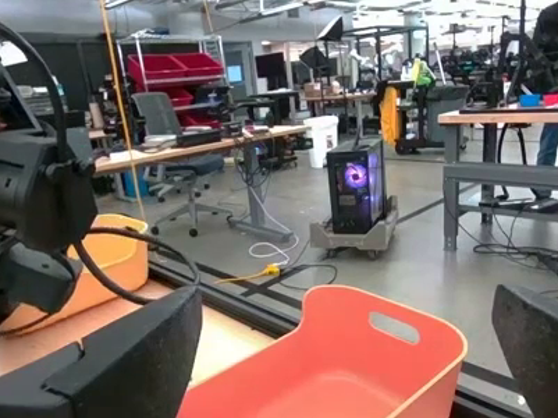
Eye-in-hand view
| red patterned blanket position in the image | not in view |
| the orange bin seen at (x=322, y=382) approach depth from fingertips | 8.2 in |
